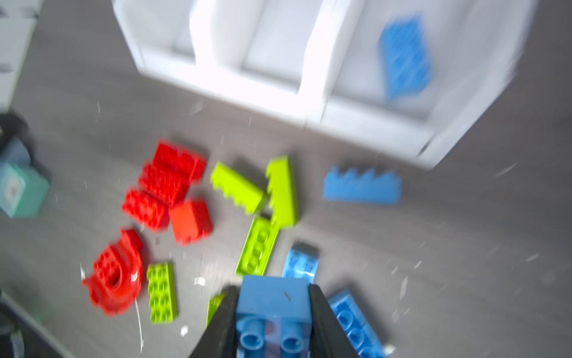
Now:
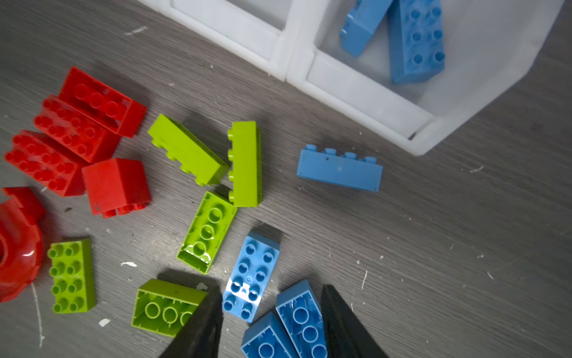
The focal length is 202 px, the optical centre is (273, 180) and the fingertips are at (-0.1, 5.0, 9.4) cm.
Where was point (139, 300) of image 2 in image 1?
[210, 311]
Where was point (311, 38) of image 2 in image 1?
[320, 93]
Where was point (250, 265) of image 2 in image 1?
[293, 277]
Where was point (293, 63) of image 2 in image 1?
[308, 114]
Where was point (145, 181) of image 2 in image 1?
[208, 215]
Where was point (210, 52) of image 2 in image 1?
[247, 114]
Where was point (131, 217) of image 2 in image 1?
[200, 244]
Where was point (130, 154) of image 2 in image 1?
[197, 196]
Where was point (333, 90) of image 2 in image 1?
[343, 128]
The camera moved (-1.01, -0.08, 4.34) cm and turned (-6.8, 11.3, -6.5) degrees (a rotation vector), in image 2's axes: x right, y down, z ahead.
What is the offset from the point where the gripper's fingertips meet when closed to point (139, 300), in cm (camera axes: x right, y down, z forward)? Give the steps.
Match in image 1: (210, 311)
Lens distortion: small, but non-square pixels can throw off triangulation
Depth by eye ≈ 17.5 cm
Right of the camera ≈ -11.6 cm
Down from the camera ≈ 9.8 cm
Offset = (right, down, depth) - fingertips = (-11.6, 9.8, 17.5) - (-0.1, 5.0, 9.4) = (-11.5, 4.8, 8.1) cm
Between the fingers? no
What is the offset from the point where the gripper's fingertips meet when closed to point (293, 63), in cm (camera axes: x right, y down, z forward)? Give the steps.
Match in image 1: (308, 114)
Lens distortion: small
Without the rotation = (308, 114) rotated by (6.8, -11.3, 6.5) degrees = (277, 90)
Parallax in y = 90 - 63 = 27 px
Pixels from centre = 90 - 180 = -90 px
Depth = (focal length · move down - pixels from centre · move ahead) / parallax = (202 · (-0.08) - (-90) · 4.34) / 27 = (-16.16 - (-390.6)) / 27 = 374.44 / 27 = 13.9 cm
Right of the camera ≈ 1.3 cm
Down from the camera ≈ -7.6 cm
Offset = (right, down, depth) - fingertips = (1.3, -7.6, 13.9) - (-0.1, 5.0, 9.4) = (1.4, -12.6, 4.5) cm
Between the fingers? no
